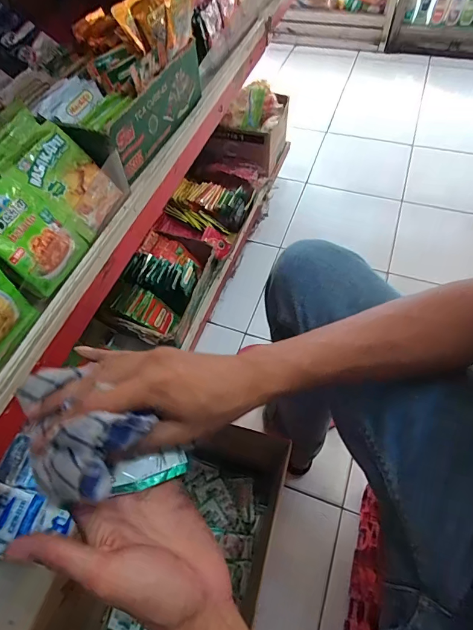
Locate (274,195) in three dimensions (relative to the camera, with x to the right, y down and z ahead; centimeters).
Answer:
(11.7, -36.9, 119.1)

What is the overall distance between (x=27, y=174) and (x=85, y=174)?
0.226ft

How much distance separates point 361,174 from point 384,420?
1346 millimetres

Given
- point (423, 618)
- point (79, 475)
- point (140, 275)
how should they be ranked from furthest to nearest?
point (140, 275)
point (423, 618)
point (79, 475)

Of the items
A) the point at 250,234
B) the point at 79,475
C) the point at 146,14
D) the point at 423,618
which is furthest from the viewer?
the point at 250,234

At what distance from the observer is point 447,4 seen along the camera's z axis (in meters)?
1.540

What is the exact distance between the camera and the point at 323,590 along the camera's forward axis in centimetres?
68.9

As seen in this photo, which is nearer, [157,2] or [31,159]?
[31,159]

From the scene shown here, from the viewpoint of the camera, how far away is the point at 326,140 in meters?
1.389

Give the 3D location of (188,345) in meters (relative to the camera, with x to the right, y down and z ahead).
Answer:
(-0.109, 0.068, 0.872)

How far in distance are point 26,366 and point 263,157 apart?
2.919 feet

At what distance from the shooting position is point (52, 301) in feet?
1.370

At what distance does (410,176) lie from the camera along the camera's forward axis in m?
1.344

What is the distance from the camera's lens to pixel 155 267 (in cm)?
85.9

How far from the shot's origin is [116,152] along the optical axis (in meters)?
0.473

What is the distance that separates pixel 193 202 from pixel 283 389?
79.7 cm

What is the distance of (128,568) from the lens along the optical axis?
0.235 m

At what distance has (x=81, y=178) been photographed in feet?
1.553

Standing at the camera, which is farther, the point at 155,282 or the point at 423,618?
the point at 155,282

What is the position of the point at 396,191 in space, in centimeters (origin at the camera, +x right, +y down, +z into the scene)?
(64.5, -50.1, 158.2)

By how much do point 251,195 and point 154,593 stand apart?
0.876 meters

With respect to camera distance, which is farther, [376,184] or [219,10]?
[376,184]

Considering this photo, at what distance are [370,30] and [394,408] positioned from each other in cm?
177.4
